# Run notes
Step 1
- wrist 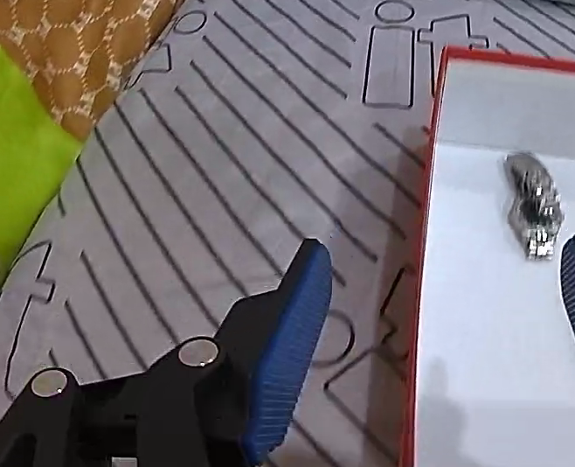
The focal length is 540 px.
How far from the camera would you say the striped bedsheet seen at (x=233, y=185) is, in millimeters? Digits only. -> 270
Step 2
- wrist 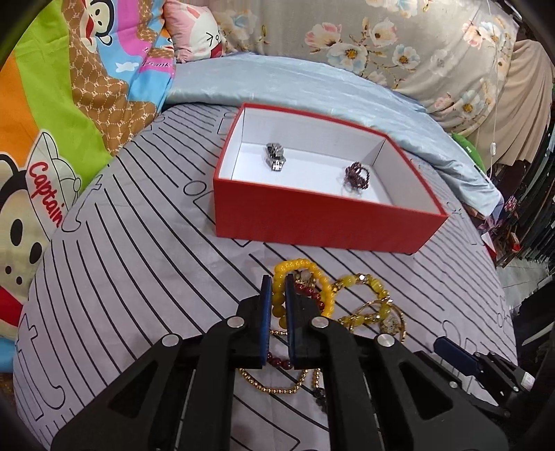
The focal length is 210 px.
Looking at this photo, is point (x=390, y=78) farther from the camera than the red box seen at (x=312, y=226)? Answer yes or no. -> yes
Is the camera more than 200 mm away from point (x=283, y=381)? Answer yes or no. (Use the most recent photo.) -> no
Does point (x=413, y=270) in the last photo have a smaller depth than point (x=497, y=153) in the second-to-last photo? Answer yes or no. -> yes
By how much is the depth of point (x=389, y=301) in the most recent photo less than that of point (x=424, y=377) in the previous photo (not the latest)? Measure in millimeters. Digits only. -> 41
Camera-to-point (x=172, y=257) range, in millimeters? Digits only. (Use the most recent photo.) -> 165
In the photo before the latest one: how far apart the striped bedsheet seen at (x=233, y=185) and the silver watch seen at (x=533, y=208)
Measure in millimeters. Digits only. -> 147
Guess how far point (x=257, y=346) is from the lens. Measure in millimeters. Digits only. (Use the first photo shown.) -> 90
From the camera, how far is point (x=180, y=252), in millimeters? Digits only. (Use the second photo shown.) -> 169
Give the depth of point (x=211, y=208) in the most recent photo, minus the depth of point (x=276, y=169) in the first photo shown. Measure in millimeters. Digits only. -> -66
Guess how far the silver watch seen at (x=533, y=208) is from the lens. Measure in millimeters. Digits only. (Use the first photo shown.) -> 231
